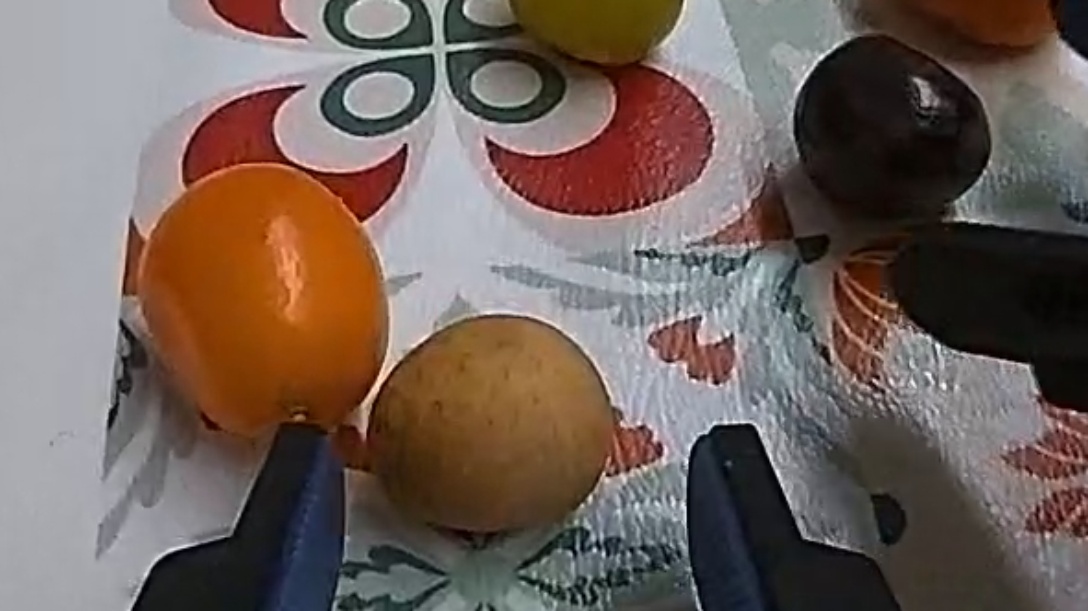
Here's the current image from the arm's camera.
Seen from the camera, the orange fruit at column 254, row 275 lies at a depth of 0.132 m.
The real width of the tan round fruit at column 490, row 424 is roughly 0.028 m.
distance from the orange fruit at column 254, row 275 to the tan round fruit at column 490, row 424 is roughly 0.033 m
